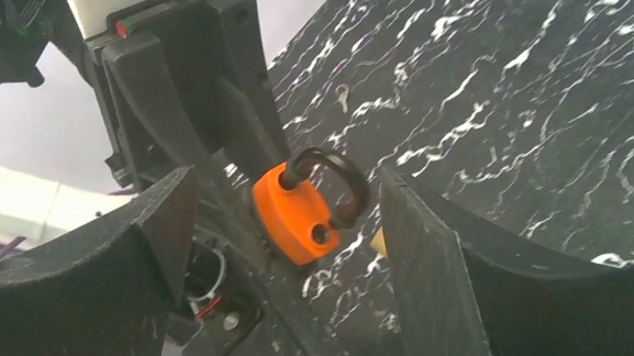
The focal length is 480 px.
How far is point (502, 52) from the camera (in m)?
0.534
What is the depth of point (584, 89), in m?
0.452
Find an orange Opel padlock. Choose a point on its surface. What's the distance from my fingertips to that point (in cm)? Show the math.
Where the fingertips would meet: pixel (289, 174), depth: about 14.9 cm
Orange Opel padlock: pixel (302, 224), depth: about 19.7 cm
Forward = object depth - fingertip depth = 19.7 - 14.9 = 4.8 cm
Right of the fingertips: about 0.5 cm
Down from the fingertips: about 2.7 cm
Distance = sqrt(forward^2 + right^2 + down^2) = sqrt(4.8^2 + 0.5^2 + 2.7^2) = 5.5 cm
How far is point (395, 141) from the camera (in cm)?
55.3
